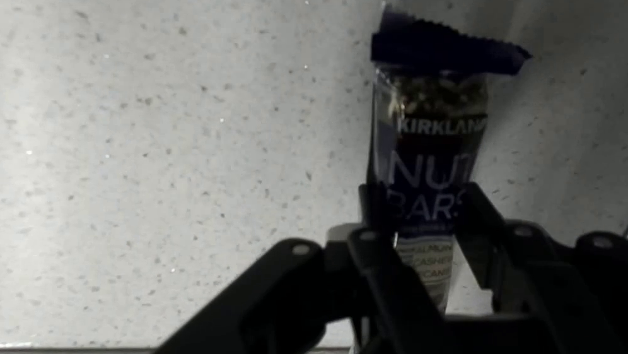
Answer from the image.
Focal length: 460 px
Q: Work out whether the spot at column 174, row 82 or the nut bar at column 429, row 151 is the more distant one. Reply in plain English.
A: Given the spot at column 174, row 82 and the nut bar at column 429, row 151, the farther one from the lens is the spot at column 174, row 82.
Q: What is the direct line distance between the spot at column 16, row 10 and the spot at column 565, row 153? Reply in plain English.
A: As the crow flies, the spot at column 16, row 10 to the spot at column 565, row 153 is 0.227 metres.
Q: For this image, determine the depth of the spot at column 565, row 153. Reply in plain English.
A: Along the camera's viewing axis, the spot at column 565, row 153 is 0.212 metres out.
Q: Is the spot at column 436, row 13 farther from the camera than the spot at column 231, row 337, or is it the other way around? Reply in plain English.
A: Ranking the spot at column 436, row 13 and the spot at column 231, row 337 by depth, the farther comes out as the spot at column 436, row 13.
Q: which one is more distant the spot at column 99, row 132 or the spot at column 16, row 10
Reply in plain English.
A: Of the pair the spot at column 99, row 132 and the spot at column 16, row 10, the one farther out is the spot at column 99, row 132.
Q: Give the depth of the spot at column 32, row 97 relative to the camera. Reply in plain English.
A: The spot at column 32, row 97 appears at a camera distance of 0.166 metres.
